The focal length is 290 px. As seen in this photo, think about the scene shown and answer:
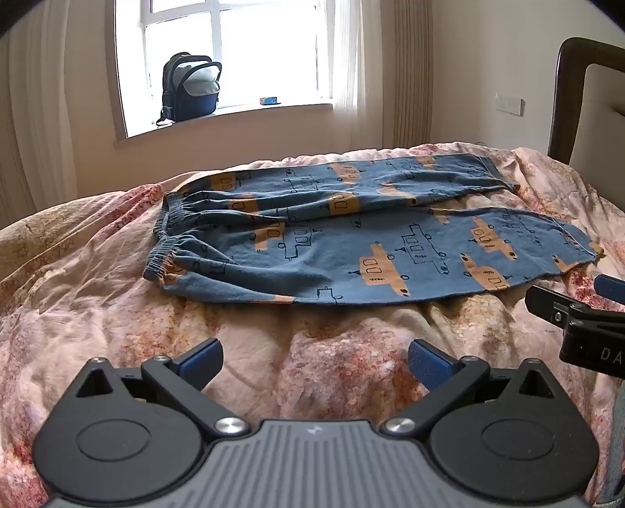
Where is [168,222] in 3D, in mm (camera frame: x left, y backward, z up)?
(212, -371, 74)

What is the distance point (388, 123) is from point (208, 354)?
1786 mm

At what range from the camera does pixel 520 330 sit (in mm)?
251

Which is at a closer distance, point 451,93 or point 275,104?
point 451,93

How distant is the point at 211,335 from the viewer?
25.5 centimetres

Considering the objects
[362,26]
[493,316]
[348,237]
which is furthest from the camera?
[362,26]

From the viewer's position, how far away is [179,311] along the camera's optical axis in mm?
275

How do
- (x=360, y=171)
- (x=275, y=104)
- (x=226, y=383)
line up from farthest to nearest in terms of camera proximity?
(x=275, y=104)
(x=360, y=171)
(x=226, y=383)

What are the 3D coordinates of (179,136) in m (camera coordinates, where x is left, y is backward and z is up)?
(0.780, -1.373, 0.777)

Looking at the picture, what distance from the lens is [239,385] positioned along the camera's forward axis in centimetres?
21.2

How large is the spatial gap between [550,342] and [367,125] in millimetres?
1628

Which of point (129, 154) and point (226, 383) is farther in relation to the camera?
point (129, 154)

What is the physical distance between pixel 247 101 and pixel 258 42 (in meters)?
0.514

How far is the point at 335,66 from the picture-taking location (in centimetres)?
144.2

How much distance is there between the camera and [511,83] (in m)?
0.939

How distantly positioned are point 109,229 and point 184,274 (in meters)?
0.198

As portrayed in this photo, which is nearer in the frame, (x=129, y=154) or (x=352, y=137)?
(x=129, y=154)

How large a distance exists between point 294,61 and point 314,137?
2.850 feet

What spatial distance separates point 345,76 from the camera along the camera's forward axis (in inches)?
55.84

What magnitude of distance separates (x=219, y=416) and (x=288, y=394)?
6.20 inches

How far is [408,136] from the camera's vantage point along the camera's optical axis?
163.5cm

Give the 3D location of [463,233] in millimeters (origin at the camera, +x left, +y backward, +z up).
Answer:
(-210, -384, 59)

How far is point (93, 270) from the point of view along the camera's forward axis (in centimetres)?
31.2
